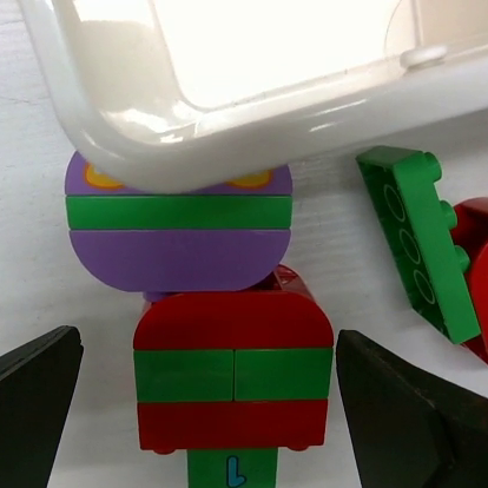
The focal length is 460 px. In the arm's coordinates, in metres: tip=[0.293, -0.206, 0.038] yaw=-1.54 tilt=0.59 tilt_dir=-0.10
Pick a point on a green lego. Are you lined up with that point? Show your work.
Green lego: pixel (400, 177)
Spot straight below the gripper: (205, 339)
Offset right in the image: about 0.055 m
Offset up in the image: about 0.051 m
Image right, in the arm's axes = (cos(yaw), sin(yaw)) = (cos(-1.54), sin(-1.54)) = (0.031, -1.000)
Image up, in the arm's axes = (-sin(yaw), cos(yaw)) = (1.000, 0.031)
Move = offset right * image right + offset up * image up = 0.055 * (0.031, -1.000) + 0.051 * (1.000, 0.031) = (0.053, -0.053) m
Target = tip + move = (0.293, -0.206) + (0.053, -0.053) = (0.346, -0.259) m
Length of the move = sqrt(0.053^2 + (-0.053)^2) = 0.075 m
Lined up (within 0.02 m)? 0.075 >= 0.02, so no
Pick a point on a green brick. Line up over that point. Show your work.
Green brick: pixel (172, 376)
Spot straight below the gripper: (205, 339)
Offset right in the image: about -0.011 m
Offset up in the image: about -0.011 m
Image right, in the arm's axes = (cos(yaw), sin(yaw)) = (cos(-1.54), sin(-1.54)) = (0.031, -1.000)
Image up, in the arm's axes = (-sin(yaw), cos(yaw)) = (1.000, 0.031)
Move = offset right * image right + offset up * image up = -0.011 * (0.031, -1.000) + (-0.011) * (1.000, 0.031) = (-0.011, 0.011) m
Target = tip + move = (0.293, -0.206) + (-0.011, 0.011) = (0.282, -0.195) m
Length of the move = sqrt((-0.011)^2 + 0.011^2) = 0.016 m
Lined up already (within 0.02 m)? 0.016 < 0.02, so yes
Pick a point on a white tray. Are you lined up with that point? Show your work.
White tray: pixel (179, 94)
Spot straight below the gripper: (205, 339)
Offset right in the image: about -0.007 m
Offset up in the image: about 0.075 m
Image right, in the arm's axes = (cos(yaw), sin(yaw)) = (cos(-1.54), sin(-1.54)) = (0.031, -1.000)
Image up, in the arm's axes = (-sin(yaw), cos(yaw)) = (1.000, 0.031)
Move = offset right * image right + offset up * image up = -0.007 * (0.031, -1.000) + 0.075 * (1.000, 0.031) = (0.075, 0.009) m
Target = tip + move = (0.293, -0.206) + (0.075, 0.009) = (0.368, -0.197) m
Length of the move = sqrt(0.075^2 + 0.009^2) = 0.076 m
Lined up (within 0.02 m)? 0.076 >= 0.02, so no
